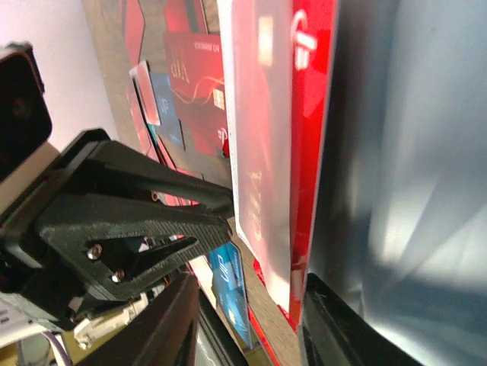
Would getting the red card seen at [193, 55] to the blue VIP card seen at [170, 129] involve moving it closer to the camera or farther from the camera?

farther

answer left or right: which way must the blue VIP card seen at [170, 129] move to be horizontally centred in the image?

right

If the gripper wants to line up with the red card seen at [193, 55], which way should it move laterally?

left

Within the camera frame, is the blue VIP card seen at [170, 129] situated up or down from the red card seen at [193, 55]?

down

